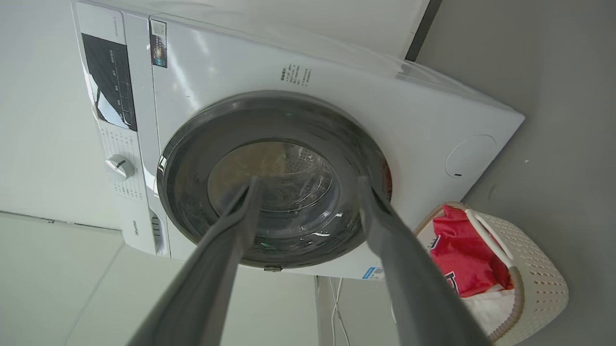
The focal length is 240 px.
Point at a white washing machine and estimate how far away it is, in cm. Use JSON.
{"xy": [234, 97], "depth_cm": 38.7}
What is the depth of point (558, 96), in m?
0.432
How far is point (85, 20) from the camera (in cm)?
33.4
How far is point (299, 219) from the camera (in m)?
0.637
